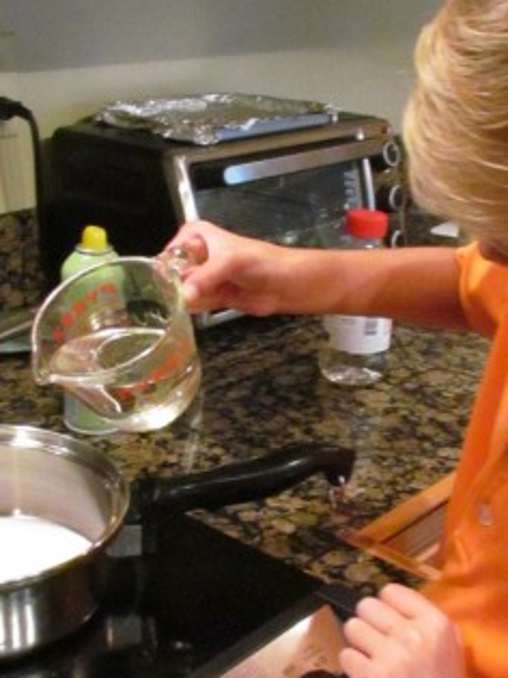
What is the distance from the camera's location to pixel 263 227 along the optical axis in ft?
3.91

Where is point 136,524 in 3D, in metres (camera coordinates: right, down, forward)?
(-0.09, 0.14, 0.76)

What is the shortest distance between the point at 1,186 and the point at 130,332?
377mm

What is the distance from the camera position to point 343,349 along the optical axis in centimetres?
115

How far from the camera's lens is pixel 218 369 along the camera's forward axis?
1.12 metres

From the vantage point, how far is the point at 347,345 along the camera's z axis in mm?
1141

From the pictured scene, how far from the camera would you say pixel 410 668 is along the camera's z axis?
0.57m

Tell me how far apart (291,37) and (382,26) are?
225 mm

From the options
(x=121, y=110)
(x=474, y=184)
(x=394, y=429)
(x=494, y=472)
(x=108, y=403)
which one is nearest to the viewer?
(x=474, y=184)

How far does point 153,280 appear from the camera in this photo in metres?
0.89

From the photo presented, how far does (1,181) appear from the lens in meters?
1.18

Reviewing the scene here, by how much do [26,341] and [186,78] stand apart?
47 cm

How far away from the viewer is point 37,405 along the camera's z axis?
3.26 feet

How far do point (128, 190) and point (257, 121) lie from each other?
0.19 meters

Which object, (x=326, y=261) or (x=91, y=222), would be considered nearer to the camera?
(x=326, y=261)

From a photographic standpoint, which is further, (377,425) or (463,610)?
(377,425)

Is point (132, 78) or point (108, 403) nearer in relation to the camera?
point (108, 403)

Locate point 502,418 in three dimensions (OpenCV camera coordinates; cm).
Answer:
(17, 5, 70)

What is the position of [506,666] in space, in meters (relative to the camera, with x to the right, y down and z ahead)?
(0.15, 0.20, 0.62)

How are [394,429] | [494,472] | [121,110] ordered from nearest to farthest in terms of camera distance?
[494,472] → [394,429] → [121,110]

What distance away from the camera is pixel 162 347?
2.84ft

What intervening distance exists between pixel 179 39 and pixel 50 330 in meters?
0.61

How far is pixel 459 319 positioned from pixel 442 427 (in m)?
0.14
